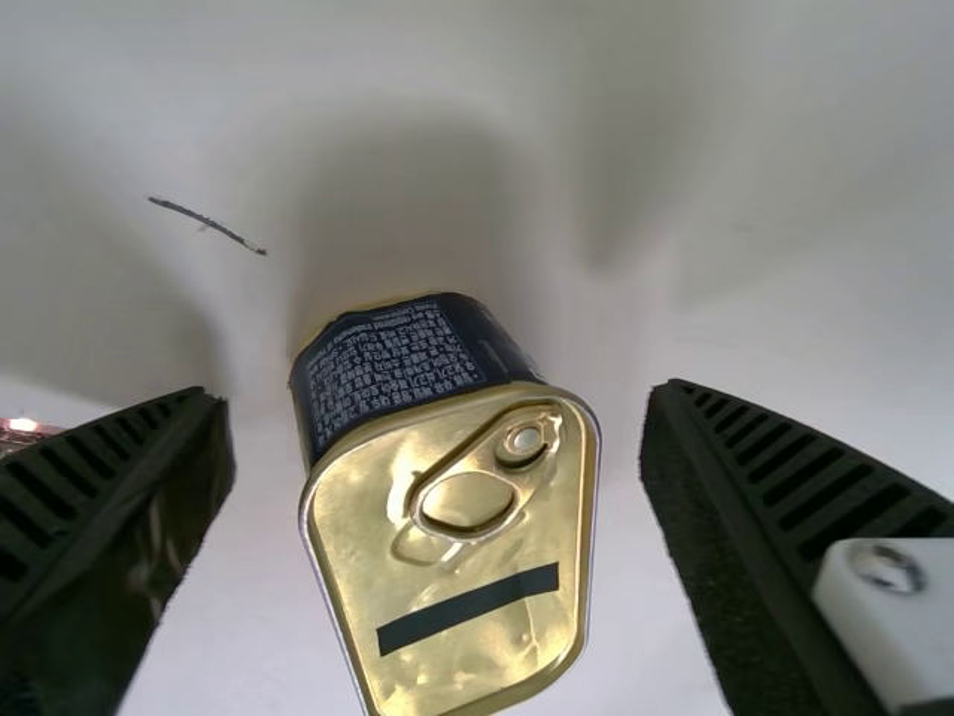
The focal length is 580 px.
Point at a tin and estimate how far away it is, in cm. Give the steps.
Location: (449, 498)
Edge pixels: (300, 515), (593, 494)
Span in pixels = √((593 - 300)² + (515 - 494)²) = 294 px
True span ≈ 5.4 cm
Distance from the camera = focal length · true span / span in pixels = 580 · 5.4 / 294 = 10.7 cm
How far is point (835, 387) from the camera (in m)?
0.202
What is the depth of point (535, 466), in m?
0.105
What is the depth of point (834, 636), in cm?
6.2
